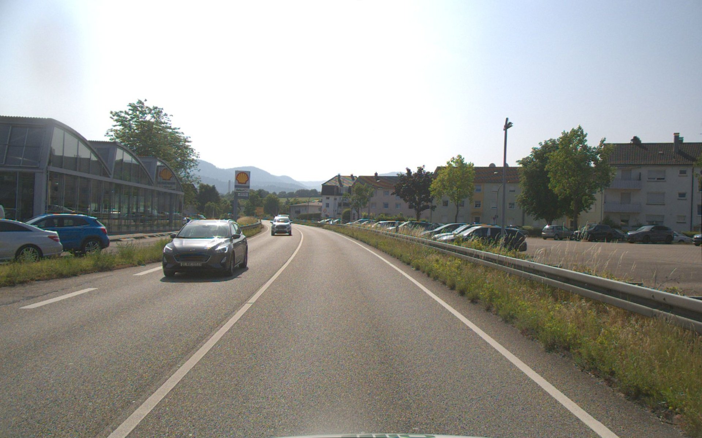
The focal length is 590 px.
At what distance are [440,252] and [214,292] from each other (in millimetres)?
8701

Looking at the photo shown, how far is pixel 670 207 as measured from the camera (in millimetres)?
72233

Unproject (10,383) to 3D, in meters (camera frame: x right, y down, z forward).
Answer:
(-3.32, 1.53, 5.65)

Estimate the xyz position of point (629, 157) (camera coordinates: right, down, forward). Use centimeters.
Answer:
(3490, -715, 7559)

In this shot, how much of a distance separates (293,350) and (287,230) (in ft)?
152

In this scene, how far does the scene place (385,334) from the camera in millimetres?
7997

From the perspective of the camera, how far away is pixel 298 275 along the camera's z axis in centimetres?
1639

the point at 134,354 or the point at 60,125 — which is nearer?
the point at 134,354

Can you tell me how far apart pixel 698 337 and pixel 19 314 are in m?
10.1

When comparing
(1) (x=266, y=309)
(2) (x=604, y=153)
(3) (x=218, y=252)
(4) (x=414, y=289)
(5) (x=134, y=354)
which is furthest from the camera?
(2) (x=604, y=153)

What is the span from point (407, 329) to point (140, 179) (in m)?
46.6

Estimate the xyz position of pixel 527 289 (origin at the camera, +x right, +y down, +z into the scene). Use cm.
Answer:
(294, 123, 1016)

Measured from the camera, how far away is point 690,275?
19.5m

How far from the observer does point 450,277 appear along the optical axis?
44.9 feet

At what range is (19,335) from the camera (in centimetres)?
800

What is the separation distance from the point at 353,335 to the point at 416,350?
1233 millimetres

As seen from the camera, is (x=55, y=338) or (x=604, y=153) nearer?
(x=55, y=338)

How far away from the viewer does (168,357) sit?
21.9ft

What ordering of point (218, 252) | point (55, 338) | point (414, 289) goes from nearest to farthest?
point (55, 338) → point (414, 289) → point (218, 252)

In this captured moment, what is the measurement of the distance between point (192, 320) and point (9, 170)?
30.9 metres

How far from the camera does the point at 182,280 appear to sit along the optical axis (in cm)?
1535

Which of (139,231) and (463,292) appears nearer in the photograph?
(463,292)

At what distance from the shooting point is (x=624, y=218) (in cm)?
7429
